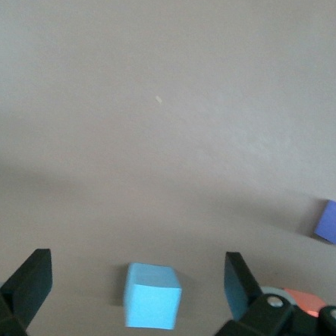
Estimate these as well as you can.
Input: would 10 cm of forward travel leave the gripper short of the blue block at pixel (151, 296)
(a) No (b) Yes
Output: b
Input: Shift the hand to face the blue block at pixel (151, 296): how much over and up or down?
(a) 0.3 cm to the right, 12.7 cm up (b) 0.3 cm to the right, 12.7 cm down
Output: b
